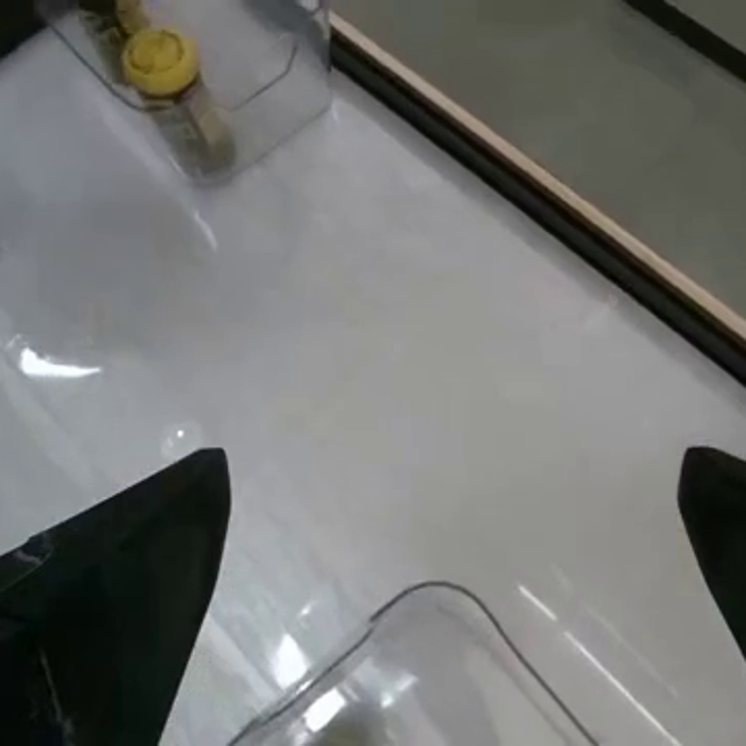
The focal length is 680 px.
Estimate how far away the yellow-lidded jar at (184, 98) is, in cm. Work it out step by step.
Actual span ≈ 4.1 cm
Edges: (150, 112), (206, 90)
Apparent span = sqrt((206 - 150)^2 + (112 - 90)^2) = 60 px
Depth = focal length * actual span / apparent span = 680 * 4.1 / 60 = 46.5 cm
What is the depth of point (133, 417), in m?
0.487
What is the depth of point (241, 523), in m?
0.460
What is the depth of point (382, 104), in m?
0.568
